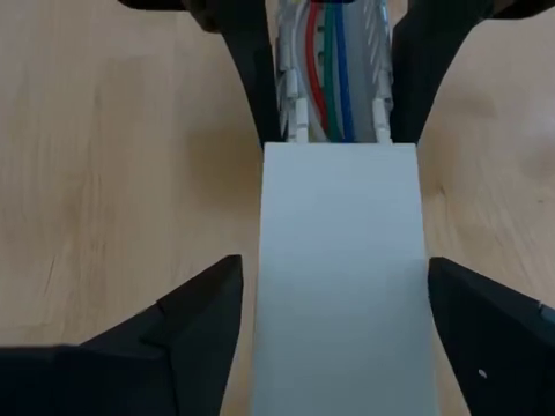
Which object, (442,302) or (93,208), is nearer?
(442,302)

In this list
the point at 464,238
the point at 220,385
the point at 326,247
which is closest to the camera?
the point at 220,385

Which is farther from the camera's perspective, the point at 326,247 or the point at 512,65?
the point at 512,65

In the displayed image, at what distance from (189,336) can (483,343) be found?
2.29 inches

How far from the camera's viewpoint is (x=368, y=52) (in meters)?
0.137

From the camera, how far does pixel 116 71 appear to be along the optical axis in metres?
0.228

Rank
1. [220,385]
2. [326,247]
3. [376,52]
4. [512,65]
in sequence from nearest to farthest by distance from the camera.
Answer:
[220,385] < [326,247] < [376,52] < [512,65]

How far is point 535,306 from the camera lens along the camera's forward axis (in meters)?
0.068

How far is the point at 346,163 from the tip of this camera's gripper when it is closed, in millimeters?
35

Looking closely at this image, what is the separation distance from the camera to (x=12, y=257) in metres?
0.177

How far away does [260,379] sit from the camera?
9.6 cm

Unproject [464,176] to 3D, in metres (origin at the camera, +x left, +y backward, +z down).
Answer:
(-0.095, -0.186, -0.016)

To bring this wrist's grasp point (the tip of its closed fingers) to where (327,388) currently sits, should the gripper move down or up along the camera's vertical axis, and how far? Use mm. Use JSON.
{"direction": "down", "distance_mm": 27}

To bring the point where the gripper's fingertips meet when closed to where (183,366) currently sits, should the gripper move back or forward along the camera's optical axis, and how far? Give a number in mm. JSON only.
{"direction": "back", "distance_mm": 42}

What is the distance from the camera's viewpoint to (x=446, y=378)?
0.144 meters

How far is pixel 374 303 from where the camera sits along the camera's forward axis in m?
0.100

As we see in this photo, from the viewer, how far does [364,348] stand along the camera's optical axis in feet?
0.316

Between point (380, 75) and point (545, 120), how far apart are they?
0.130m

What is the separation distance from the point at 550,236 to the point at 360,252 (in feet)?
0.407

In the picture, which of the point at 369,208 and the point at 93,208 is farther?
the point at 93,208

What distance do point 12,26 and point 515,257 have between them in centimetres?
32.4

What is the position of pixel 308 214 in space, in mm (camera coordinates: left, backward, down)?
(-9, -110, 2)

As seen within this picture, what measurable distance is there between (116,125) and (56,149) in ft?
0.107

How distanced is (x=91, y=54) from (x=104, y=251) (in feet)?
0.438

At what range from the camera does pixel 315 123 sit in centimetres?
13.5

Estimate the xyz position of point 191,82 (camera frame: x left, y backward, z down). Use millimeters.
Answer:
(50, -222, -73)

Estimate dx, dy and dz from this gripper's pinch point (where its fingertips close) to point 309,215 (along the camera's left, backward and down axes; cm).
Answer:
(0.7, -0.2, -1.7)
